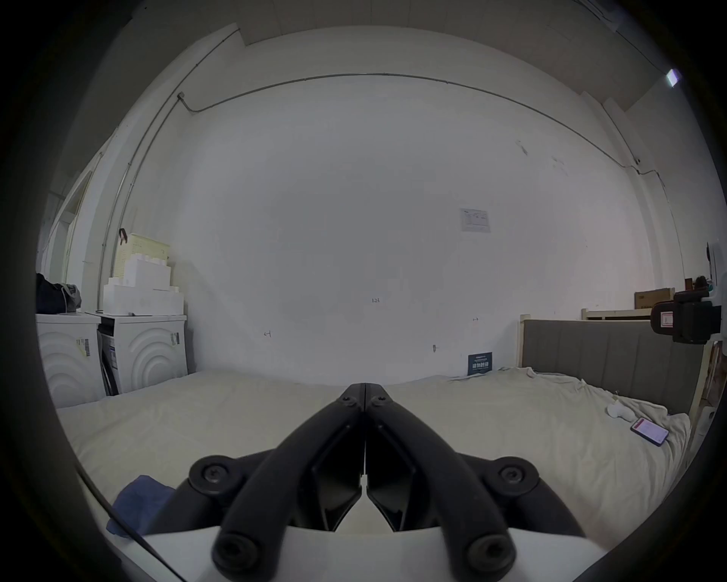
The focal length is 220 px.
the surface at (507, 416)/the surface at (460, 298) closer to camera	the surface at (507, 416)
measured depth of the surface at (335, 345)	117.0 cm
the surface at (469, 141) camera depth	128.4 cm
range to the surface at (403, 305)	119.1 cm
